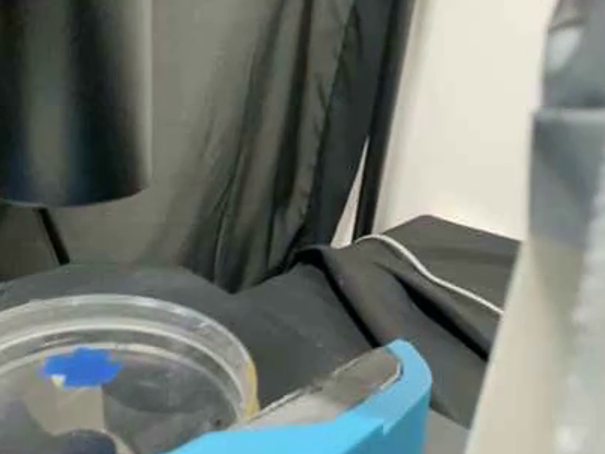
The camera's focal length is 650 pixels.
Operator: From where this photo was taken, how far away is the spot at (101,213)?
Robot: 852 mm
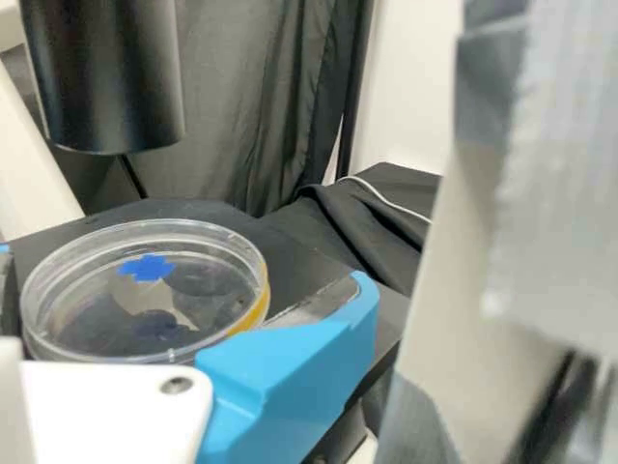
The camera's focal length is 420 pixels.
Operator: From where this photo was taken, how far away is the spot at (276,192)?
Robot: 1004 mm
